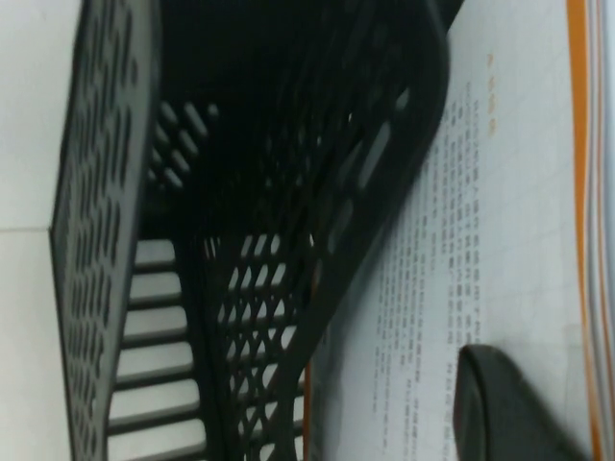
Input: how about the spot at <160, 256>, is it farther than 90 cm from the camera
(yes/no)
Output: No.
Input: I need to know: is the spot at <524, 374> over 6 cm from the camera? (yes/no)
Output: Yes.
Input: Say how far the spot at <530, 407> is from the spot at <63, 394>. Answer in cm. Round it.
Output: 32 cm.
